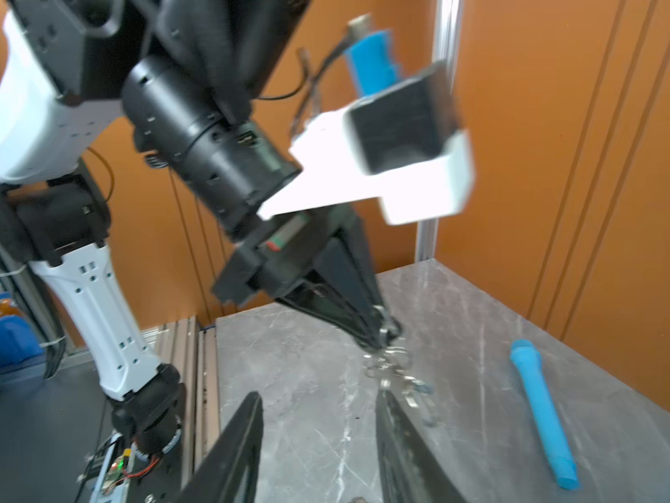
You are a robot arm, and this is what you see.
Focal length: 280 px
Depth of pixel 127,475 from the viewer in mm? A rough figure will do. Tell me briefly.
Somewhere near 417 millimeters.
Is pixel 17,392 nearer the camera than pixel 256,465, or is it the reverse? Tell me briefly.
Pixel 256,465, by the look of it.
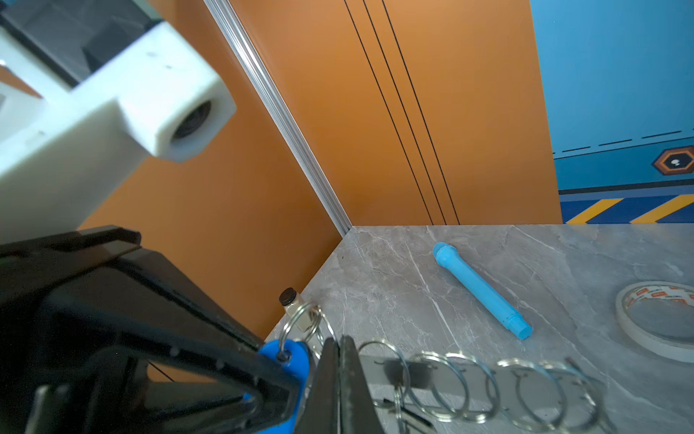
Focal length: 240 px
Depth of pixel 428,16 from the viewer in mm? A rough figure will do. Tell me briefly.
Somewhere near 431 millimeters.
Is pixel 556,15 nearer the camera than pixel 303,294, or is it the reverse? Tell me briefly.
Pixel 556,15, by the look of it.
